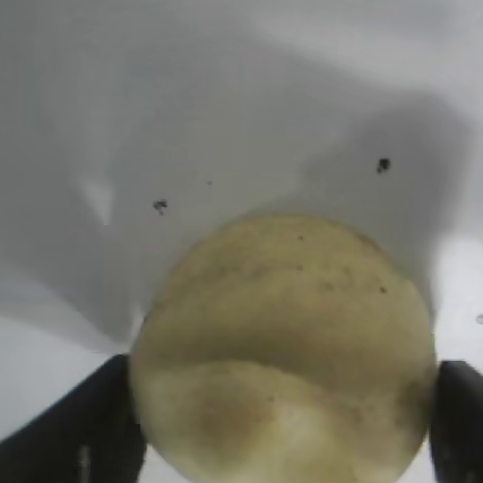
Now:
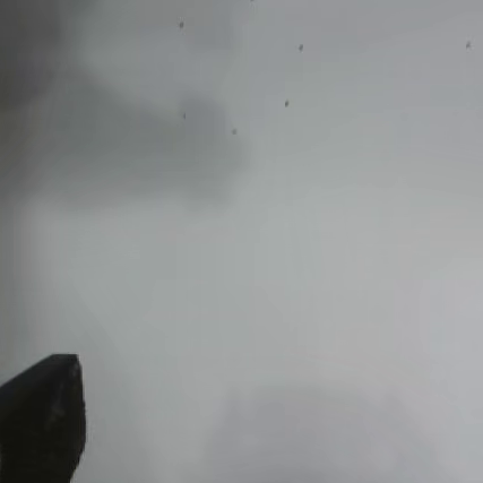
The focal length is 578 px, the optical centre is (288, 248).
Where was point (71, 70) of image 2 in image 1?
out of view
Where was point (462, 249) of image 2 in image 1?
out of view
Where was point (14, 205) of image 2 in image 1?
out of view
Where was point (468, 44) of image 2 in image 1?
out of view
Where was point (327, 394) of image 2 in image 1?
out of view
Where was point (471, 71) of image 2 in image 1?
out of view
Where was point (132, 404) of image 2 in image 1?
out of view
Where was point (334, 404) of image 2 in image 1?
out of view
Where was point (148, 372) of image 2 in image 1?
out of view
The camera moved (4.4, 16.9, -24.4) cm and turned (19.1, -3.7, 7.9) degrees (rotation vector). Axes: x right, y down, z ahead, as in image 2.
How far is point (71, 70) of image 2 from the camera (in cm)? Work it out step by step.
Match in image 1: out of view, so can't triangulate
Depth ~ 36.6 cm
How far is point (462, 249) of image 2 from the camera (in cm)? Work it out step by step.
Match in image 1: out of view, so can't triangulate
Depth ~ 35.8 cm
